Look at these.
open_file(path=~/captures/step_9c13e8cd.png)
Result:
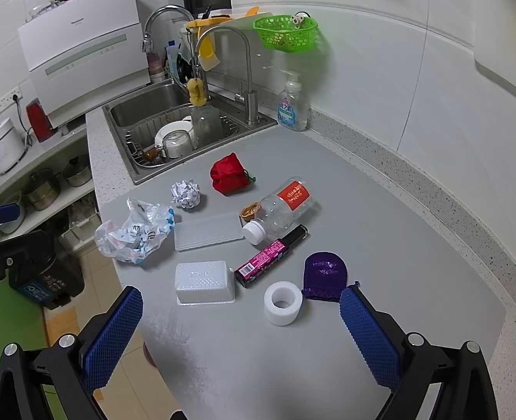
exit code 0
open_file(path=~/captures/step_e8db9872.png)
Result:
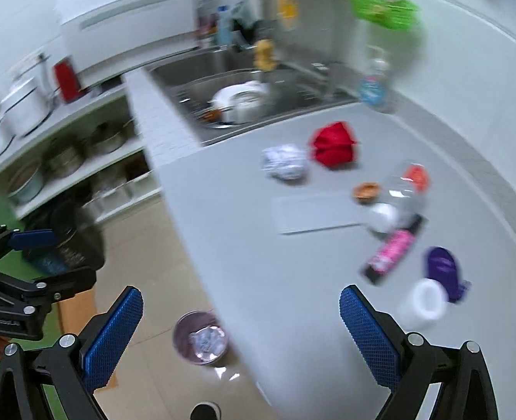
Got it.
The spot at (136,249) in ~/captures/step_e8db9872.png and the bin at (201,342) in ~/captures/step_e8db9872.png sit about 65.3 centimetres from each other.
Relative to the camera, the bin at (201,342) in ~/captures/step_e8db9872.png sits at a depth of 85.9 centimetres.
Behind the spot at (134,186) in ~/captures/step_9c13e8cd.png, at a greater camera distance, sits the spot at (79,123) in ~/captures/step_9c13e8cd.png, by 43.2 centimetres.
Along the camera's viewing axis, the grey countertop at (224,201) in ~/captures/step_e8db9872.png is 30.5 centimetres out.
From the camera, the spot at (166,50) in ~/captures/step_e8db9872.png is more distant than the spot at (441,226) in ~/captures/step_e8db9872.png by 54.1 centimetres.
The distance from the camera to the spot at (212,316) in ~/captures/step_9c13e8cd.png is 27.9 centimetres.
